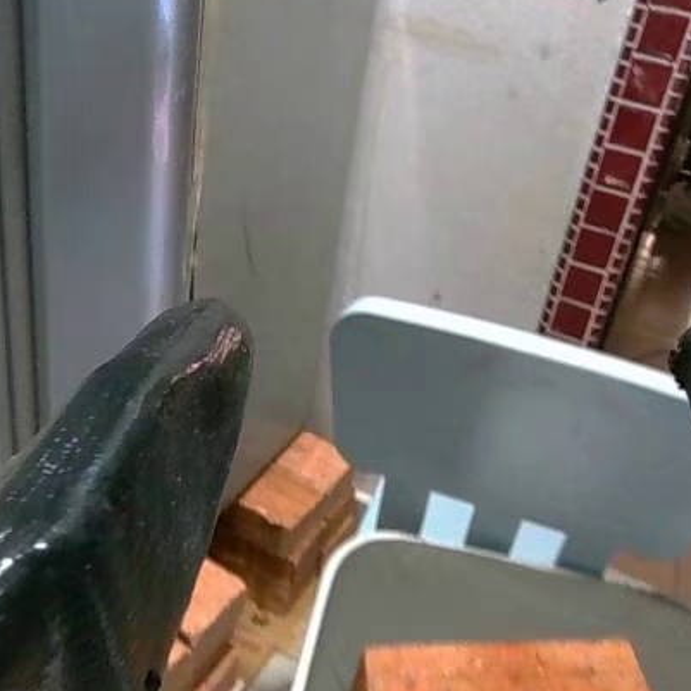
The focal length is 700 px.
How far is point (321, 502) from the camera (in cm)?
100.8
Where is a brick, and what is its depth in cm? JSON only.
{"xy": [495, 684], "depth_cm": 47.7}
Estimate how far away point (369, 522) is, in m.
0.836
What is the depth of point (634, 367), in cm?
54.3
